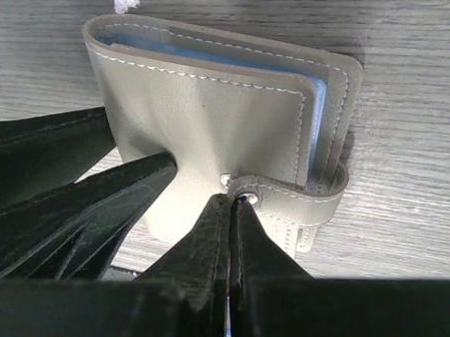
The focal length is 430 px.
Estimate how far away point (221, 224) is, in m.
0.11
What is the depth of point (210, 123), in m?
0.13
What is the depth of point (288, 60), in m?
0.12
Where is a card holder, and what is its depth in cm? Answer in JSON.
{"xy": [233, 100], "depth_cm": 11.9}
